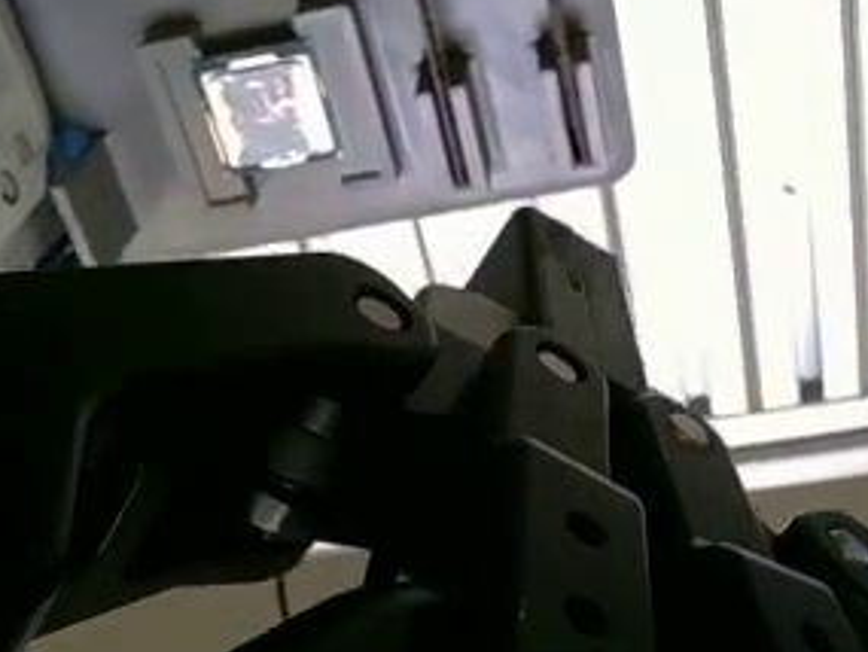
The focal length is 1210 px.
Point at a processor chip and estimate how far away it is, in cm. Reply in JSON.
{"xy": [263, 95], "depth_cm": 35.1}
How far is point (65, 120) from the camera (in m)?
0.366
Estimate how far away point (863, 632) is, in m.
0.107
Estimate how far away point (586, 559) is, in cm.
8.7
